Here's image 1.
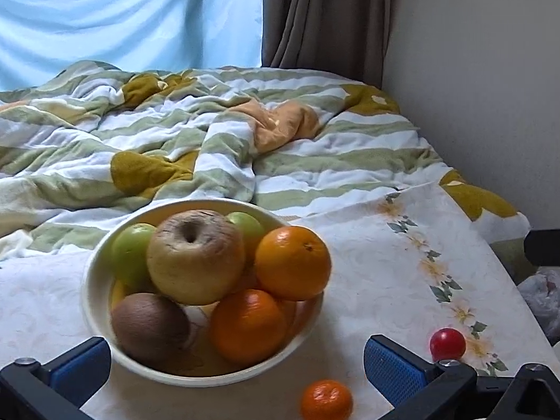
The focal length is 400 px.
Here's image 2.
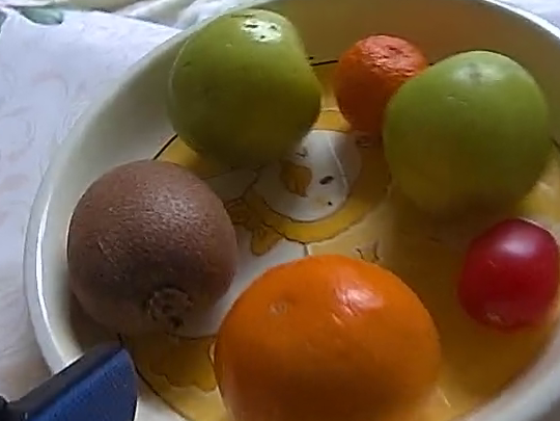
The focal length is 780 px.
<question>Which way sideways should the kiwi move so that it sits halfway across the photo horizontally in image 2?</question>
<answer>Right.</answer>
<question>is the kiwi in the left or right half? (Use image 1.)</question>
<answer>Left.</answer>
